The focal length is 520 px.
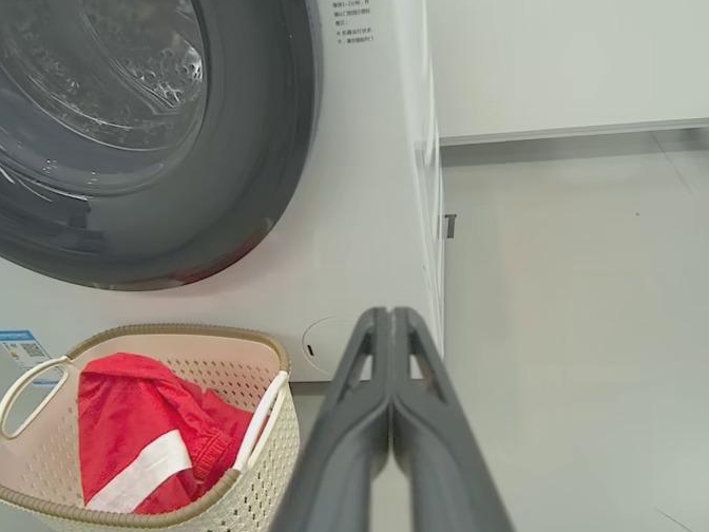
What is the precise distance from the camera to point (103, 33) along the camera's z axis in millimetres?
457

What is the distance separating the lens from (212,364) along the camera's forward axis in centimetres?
59.2

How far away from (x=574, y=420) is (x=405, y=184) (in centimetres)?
32.8

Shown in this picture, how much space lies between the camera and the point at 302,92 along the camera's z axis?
373 mm

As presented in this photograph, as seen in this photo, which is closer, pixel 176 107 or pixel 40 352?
pixel 176 107

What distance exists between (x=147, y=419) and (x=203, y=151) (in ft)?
0.78

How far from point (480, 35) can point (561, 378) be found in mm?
624

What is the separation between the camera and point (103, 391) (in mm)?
463

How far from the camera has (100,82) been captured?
48.8cm

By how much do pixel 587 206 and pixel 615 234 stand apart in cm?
9.5

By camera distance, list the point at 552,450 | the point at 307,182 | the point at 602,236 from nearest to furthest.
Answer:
the point at 307,182 < the point at 552,450 < the point at 602,236

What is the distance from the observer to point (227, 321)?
58.3 cm

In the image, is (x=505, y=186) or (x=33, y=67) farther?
(x=505, y=186)

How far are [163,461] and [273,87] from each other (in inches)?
12.53

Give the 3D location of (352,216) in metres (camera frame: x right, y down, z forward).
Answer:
(-0.002, -0.045, 0.478)

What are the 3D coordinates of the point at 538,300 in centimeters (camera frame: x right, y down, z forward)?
(26.0, 4.9, 72.7)

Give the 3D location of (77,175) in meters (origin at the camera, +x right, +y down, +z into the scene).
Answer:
(-0.272, -0.088, 0.515)

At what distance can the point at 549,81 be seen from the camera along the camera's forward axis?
0.95 metres

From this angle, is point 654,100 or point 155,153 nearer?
point 155,153

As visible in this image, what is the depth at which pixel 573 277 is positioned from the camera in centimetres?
75.4

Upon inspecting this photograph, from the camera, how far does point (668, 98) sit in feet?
3.05

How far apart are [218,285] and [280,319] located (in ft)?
0.24

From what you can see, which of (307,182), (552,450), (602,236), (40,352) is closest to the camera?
(307,182)
